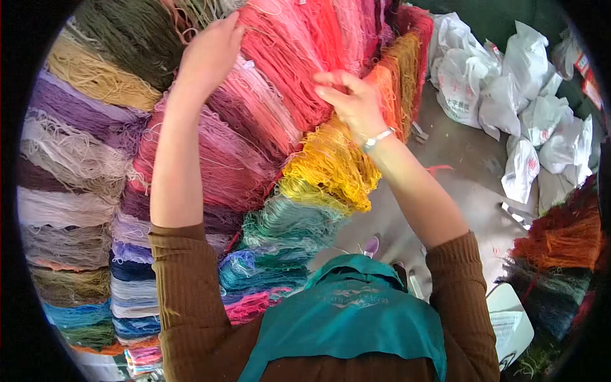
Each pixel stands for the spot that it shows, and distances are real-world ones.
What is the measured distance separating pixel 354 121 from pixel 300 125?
198mm

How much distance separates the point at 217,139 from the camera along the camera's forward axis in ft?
1.027

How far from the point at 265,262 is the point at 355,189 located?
334 mm

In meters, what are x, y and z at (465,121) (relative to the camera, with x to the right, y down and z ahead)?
(1.105, -0.484, 1.082)

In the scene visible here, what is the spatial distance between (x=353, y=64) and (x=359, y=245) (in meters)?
1.153

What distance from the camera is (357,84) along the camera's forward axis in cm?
25.5

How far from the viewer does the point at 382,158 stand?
263 mm

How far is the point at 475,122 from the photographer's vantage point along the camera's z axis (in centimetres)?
102.3

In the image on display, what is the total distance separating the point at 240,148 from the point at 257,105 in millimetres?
100

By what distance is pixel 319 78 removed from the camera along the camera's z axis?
0.883 feet

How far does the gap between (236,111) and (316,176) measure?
0.218 m

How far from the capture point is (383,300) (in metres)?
0.235

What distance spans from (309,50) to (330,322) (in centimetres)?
42.7

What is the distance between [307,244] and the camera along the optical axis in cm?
61.3

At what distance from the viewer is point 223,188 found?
369 millimetres

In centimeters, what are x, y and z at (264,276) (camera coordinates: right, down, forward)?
(-15.8, 27.1, 53.5)

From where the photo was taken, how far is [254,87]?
0.293 m

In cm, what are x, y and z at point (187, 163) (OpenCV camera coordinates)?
(-15.8, -2.8, 20.1)
